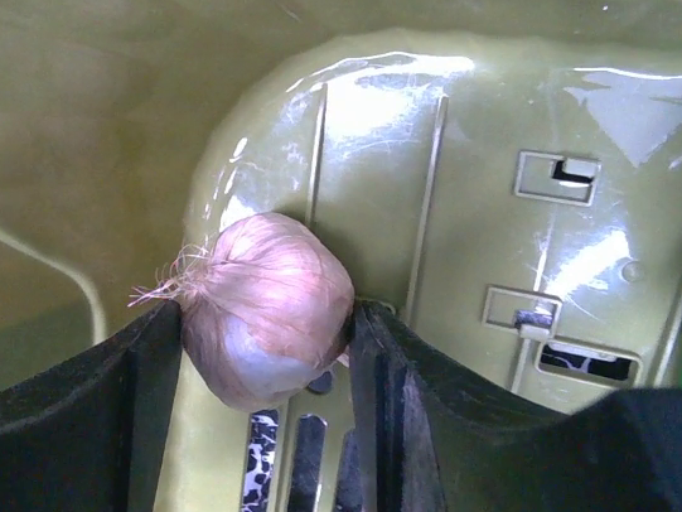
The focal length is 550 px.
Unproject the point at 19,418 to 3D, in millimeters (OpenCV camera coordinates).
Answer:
(-41, 21, 66)

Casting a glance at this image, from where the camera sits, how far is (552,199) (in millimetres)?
141

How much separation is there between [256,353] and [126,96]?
6.2 cm

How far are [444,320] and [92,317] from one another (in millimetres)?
93

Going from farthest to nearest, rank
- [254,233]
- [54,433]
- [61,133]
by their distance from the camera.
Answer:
[254,233] > [61,133] > [54,433]

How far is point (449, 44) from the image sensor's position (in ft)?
0.440

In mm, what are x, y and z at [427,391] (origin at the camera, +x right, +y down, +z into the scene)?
(13, 20, 82)

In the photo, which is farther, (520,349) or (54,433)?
(520,349)

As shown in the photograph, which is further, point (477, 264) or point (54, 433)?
point (477, 264)

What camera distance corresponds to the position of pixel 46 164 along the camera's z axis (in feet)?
0.323

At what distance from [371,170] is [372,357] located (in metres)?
0.059

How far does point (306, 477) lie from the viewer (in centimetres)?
17.9

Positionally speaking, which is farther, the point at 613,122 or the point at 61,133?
the point at 613,122

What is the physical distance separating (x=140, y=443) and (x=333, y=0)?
0.093 metres

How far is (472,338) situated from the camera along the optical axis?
0.155 m

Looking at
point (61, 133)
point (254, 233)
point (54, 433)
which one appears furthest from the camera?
point (254, 233)

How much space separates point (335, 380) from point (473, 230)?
6.1cm

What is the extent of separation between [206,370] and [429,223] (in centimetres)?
7.0

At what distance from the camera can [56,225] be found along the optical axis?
0.360 ft

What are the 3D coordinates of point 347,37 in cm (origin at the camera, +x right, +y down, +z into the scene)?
(0.1, -5.4, 13.4)

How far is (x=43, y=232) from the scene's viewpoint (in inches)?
4.23

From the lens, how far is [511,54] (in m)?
0.133

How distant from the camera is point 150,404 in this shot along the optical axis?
107 millimetres
